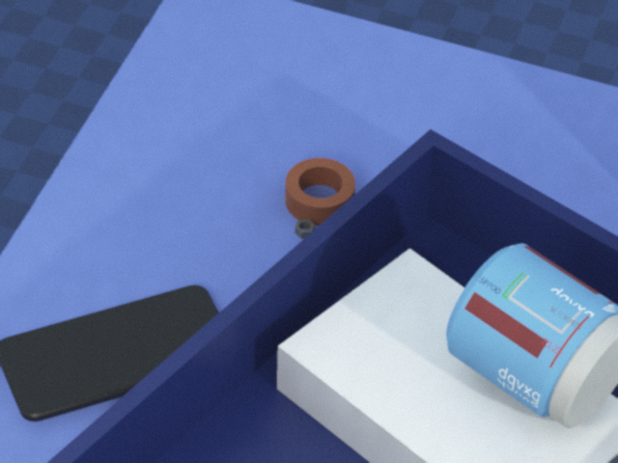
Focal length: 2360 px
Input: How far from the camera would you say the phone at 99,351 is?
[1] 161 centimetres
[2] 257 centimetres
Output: 1
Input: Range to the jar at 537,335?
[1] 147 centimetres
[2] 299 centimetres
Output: 1
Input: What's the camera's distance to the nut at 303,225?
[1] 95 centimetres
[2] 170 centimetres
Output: 2
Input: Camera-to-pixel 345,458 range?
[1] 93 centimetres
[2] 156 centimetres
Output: 2
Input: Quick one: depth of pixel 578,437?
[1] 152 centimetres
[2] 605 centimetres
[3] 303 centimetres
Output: 1
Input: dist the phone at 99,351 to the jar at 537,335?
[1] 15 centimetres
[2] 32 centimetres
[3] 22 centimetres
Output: 2
